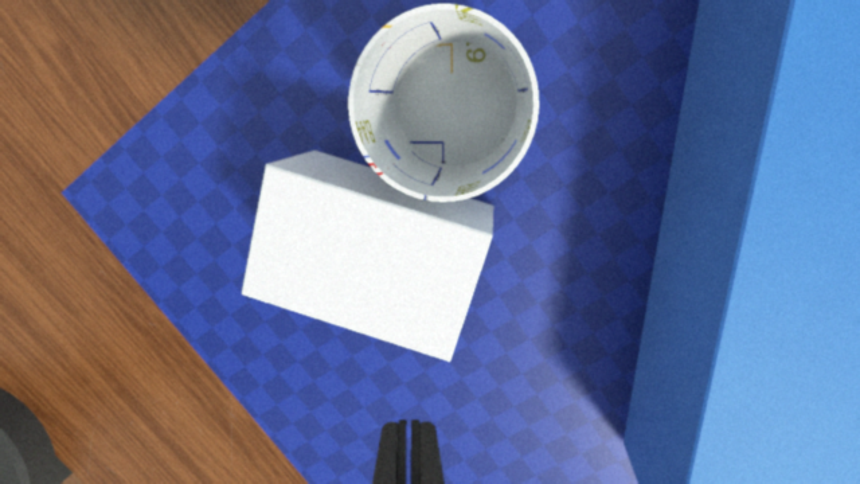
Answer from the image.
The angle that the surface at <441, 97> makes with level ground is 0°.
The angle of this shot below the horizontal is 73°.
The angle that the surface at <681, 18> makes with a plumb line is 90°.
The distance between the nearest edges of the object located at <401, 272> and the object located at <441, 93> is 0.007 m.
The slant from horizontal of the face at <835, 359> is 0°.
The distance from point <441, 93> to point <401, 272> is 0.076 m.
